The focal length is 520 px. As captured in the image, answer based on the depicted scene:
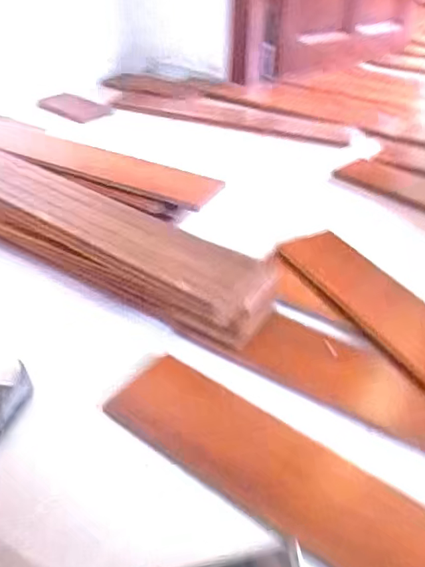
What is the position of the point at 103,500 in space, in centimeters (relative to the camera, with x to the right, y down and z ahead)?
(-13.1, 26.2, 64.4)

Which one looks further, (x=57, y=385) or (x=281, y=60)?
(x=281, y=60)

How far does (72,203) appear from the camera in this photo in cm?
98.3

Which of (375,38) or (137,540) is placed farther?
(375,38)

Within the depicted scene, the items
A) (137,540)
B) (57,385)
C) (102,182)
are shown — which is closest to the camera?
(137,540)

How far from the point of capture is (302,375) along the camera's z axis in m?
0.846

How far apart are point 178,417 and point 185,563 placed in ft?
0.617

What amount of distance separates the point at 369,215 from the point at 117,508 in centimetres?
102.4

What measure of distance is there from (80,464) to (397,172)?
117.2 centimetres

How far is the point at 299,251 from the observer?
1.052 m

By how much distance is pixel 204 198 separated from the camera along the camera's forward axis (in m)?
1.126

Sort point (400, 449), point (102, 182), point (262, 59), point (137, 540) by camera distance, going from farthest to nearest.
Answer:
point (262, 59) > point (102, 182) > point (400, 449) > point (137, 540)

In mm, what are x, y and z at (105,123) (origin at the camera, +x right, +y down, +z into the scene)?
(-360, -542, 1753)

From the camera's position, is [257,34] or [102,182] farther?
[257,34]

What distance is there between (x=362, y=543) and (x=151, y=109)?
1.577 metres

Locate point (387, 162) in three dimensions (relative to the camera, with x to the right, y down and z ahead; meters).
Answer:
(0.498, -0.346, 1.461)

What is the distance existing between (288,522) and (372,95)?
1.950m

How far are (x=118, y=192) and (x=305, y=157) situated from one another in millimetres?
708

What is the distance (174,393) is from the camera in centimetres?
74.2

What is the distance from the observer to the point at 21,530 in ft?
1.992

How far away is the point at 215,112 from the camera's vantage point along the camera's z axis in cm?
182.0

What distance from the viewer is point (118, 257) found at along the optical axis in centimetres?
85.8

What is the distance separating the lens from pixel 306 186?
5.211 ft
